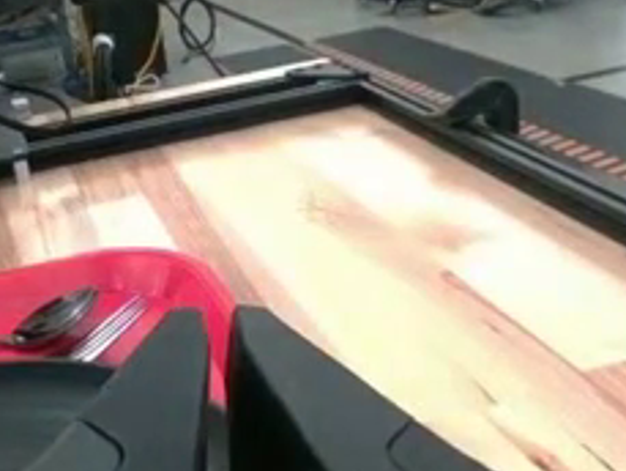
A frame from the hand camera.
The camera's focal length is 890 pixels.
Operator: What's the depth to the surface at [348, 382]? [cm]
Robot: Approximately 8.5 cm.
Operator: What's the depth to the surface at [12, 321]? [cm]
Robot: Approximately 48.5 cm.
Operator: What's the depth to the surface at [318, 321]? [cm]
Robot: Approximately 47.5 cm.
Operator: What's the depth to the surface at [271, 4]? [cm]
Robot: Approximately 517.2 cm.
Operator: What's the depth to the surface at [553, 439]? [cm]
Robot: Approximately 38.3 cm.
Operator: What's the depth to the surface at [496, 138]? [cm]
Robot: Approximately 66.7 cm.
